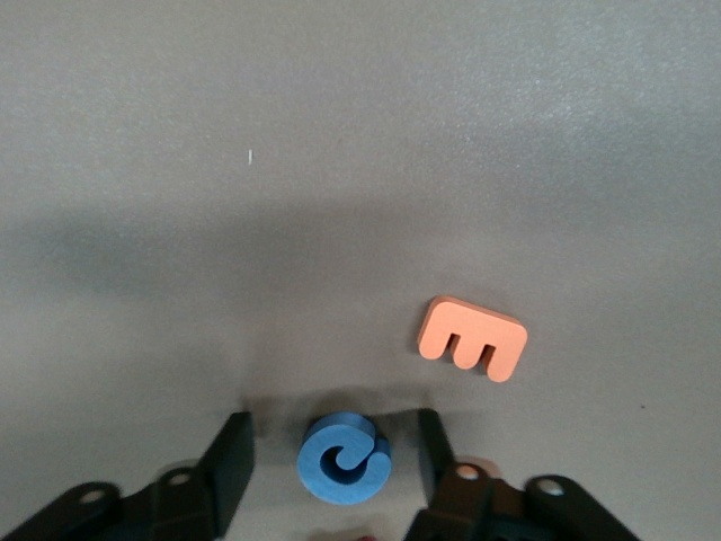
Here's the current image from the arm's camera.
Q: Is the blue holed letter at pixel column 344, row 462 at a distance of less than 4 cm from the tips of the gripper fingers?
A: yes
